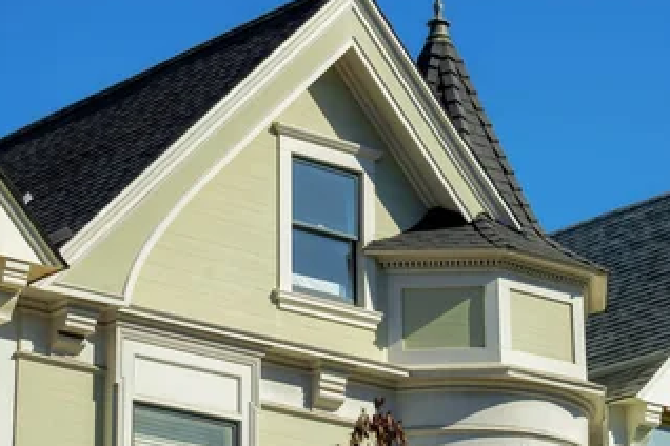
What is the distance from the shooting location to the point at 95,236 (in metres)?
23.5

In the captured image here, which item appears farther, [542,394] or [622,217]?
[622,217]

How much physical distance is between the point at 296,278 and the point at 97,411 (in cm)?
279

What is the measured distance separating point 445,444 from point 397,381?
0.78 metres

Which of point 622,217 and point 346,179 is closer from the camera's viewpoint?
point 346,179

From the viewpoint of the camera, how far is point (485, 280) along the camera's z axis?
25.7 meters

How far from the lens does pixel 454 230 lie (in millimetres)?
26041

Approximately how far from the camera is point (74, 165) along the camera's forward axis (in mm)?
25933

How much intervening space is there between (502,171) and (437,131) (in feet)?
7.80

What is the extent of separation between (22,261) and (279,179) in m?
3.88

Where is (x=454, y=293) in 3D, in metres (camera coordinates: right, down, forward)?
(1.16, 0.69, 25.70)

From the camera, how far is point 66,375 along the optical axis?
23.2 m

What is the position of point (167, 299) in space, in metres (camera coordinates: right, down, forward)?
(-1.51, 0.70, 23.99)

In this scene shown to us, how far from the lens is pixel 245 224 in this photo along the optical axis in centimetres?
2492

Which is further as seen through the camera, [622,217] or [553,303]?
[622,217]

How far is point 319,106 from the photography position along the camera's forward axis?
85.3 ft

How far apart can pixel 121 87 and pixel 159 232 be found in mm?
4819

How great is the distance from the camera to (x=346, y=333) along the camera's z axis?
2527cm

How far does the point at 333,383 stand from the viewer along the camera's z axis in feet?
81.4

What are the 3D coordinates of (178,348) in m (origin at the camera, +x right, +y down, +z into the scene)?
(-1.41, 1.13, 23.87)

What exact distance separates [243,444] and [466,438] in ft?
7.92
